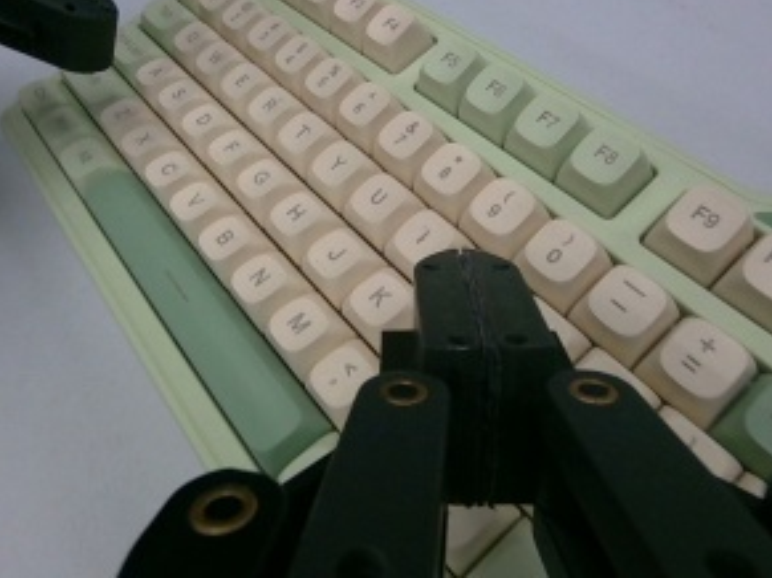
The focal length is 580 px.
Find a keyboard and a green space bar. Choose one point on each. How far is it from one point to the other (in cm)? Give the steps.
Keyboard: at (306, 139), depth ≈ 17.6 cm
Green space bar: at (271, 412), depth ≈ 13.4 cm
Offset across the image ≈ 7.2 cm
Depth offset = 17.6 − 13.4 = 4.2 cm
Total distance = √(offset across the image² + depth offset²) = √(7.2² + 4.2²) = 8.3 cm
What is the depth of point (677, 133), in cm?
19.1
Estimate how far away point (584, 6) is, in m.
0.23
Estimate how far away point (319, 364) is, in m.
0.14
